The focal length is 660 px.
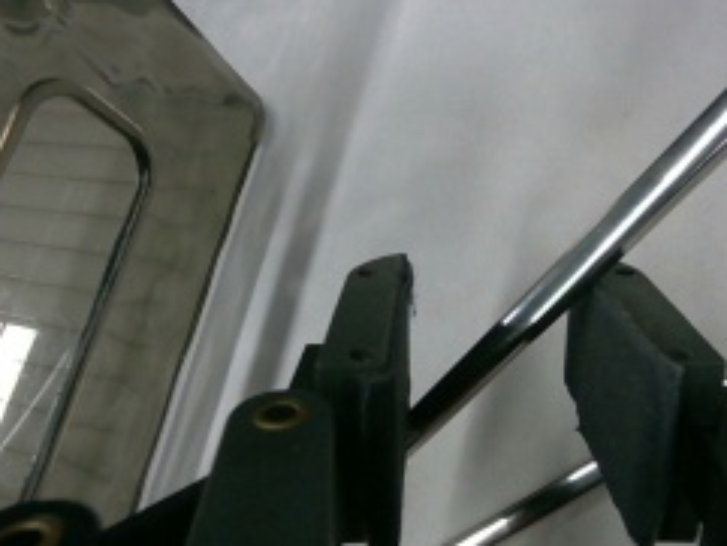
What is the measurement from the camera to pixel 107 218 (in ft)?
0.433

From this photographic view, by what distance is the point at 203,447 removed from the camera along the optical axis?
149 millimetres

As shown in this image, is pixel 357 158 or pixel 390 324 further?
pixel 357 158

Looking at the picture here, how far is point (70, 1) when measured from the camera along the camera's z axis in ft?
0.384

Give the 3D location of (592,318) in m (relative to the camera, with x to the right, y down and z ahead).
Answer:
(0.030, 0.006, 0.083)

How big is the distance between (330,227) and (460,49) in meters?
0.055

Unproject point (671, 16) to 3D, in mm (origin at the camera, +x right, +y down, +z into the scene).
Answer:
(70, -58, 139)

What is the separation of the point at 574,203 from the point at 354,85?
0.219 feet

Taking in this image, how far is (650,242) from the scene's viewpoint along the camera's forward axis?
12.5 centimetres

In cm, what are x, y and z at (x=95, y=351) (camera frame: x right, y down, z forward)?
(-5.2, 1.5, 13.3)

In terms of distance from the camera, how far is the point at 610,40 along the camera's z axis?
0.470 feet

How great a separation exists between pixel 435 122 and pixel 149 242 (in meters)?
0.070

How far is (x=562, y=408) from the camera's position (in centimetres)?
12.2

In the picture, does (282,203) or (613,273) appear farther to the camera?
(282,203)

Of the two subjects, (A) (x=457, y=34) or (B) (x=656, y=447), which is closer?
(B) (x=656, y=447)

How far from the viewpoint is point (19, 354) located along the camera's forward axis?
12.0 cm

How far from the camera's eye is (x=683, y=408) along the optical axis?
6.4cm

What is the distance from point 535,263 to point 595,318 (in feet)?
0.174

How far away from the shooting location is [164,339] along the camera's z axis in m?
0.150

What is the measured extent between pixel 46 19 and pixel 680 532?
121 mm
